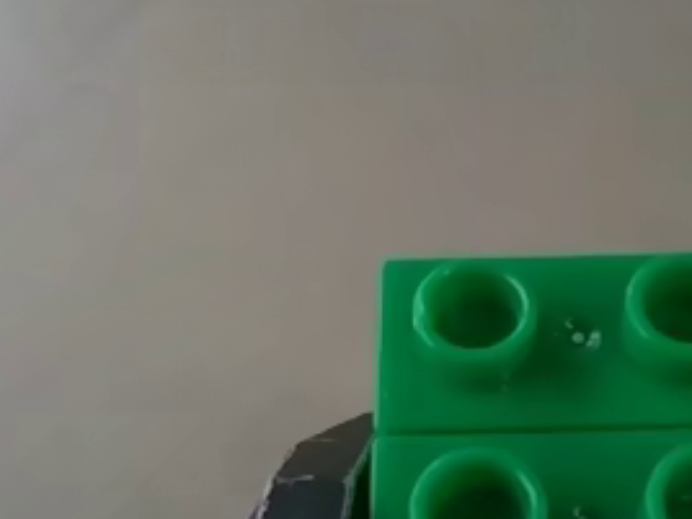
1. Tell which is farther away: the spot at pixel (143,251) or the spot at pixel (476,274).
It's the spot at pixel (143,251).
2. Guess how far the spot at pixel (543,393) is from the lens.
Roughly 7.9 cm from the viewpoint.
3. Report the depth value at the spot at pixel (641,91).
19.3 cm or so.
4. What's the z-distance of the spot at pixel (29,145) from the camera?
Its depth is about 18.1 cm.
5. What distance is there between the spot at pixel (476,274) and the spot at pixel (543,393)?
Around 1.2 cm.
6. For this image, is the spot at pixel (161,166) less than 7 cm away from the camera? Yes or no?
no
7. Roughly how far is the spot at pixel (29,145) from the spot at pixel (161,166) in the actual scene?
The distance is about 2.2 cm.
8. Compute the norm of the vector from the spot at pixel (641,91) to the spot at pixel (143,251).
Approximately 9.6 cm.
